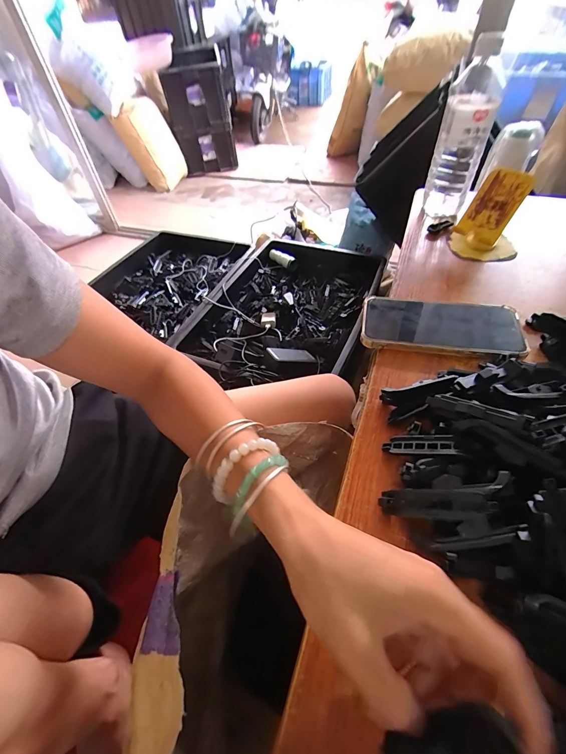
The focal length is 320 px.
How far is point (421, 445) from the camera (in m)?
0.268
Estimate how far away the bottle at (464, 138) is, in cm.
48.1
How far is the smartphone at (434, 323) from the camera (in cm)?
36.6
